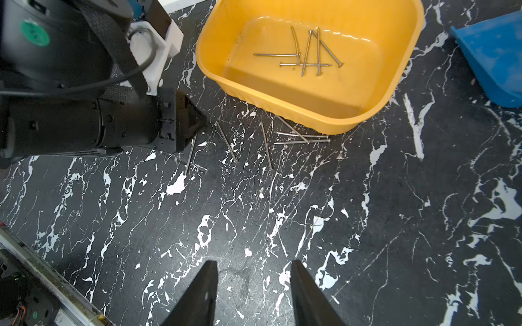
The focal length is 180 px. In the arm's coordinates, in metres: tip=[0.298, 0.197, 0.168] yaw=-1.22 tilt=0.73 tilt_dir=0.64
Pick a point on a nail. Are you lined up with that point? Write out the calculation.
Nail: pixel (310, 30)
Going straight down, the gripper lands at: (283, 234)
Error right in the picture ~ 0.051 m
Error up in the picture ~ 0.279 m
Picture right, in the arm's axes = (cos(yaw), sin(yaw)) = (cos(-1.22), sin(-1.22)) = (0.344, -0.939)
Picture up, in the arm's axes = (-sin(yaw), cos(yaw)) = (0.939, 0.344)
Move = error right * picture right + error up * picture up = 0.051 * (0.344, -0.939) + 0.279 * (0.939, 0.344) = (0.280, 0.048) m
New position = tip + move = (0.298, 0.197) + (0.280, 0.048) = (0.578, 0.245) m
Length of the move = sqrt(0.280**2 + 0.048**2) = 0.284 m
Lined up (within 0.02 m)? 0.284 >= 0.02, so no
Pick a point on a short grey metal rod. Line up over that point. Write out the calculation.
Short grey metal rod: pixel (221, 132)
Going straight down, the gripper lands at: (283, 234)
Error right in the picture ~ -0.092 m
Error up in the picture ~ 0.140 m
Picture right, in the arm's axes = (cos(yaw), sin(yaw)) = (cos(-1.22), sin(-1.22)) = (0.344, -0.939)
Picture up, in the arm's axes = (-sin(yaw), cos(yaw)) = (0.939, 0.344)
Move = error right * picture right + error up * picture up = -0.092 * (0.344, -0.939) + 0.140 * (0.939, 0.344) = (0.100, 0.135) m
New position = tip + move = (0.298, 0.197) + (0.100, 0.135) = (0.398, 0.332) m
Length of the move = sqrt(0.100**2 + 0.135**2) = 0.168 m
Lined up already (within 0.02 m)? 0.168 >= 0.02, so no
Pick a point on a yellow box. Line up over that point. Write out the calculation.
Yellow box: pixel (370, 31)
Going straight down, the gripper lands at: (283, 234)
Error right in the picture ~ 0.125 m
Error up in the picture ~ 0.245 m
Picture right, in the arm's axes = (cos(yaw), sin(yaw)) = (cos(-1.22), sin(-1.22)) = (0.344, -0.939)
Picture up, in the arm's axes = (-sin(yaw), cos(yaw)) = (0.939, 0.344)
Move = error right * picture right + error up * picture up = 0.125 * (0.344, -0.939) + 0.245 * (0.939, 0.344) = (0.273, -0.033) m
New position = tip + move = (0.298, 0.197) + (0.273, -0.033) = (0.571, 0.164) m
Length of the move = sqrt(0.273**2 + (-0.033)**2) = 0.275 m
Lined up already (within 0.02 m)? 0.275 >= 0.02, so no
